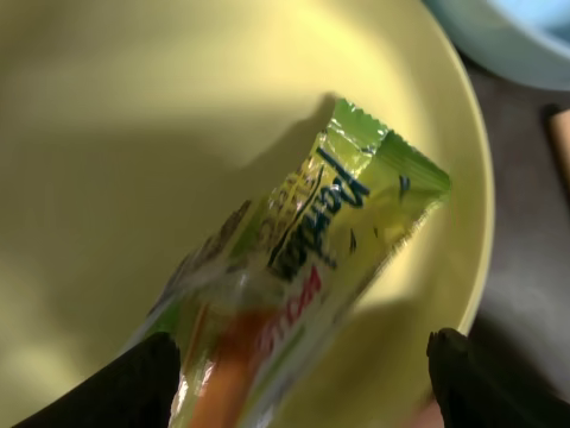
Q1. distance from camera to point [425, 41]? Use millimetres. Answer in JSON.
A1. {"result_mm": 108}

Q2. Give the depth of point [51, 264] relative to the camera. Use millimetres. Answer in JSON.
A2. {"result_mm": 137}

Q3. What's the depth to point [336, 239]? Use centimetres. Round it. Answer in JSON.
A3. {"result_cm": 12}

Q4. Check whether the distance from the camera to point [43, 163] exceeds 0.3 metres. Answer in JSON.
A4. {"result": false}

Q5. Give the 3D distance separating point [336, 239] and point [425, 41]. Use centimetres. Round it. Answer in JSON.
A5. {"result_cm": 6}

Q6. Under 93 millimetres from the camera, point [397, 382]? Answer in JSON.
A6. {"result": false}

